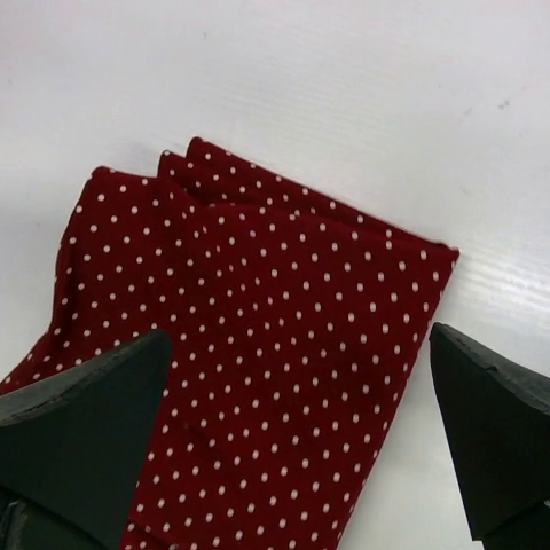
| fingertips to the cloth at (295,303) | 0.10 meters |
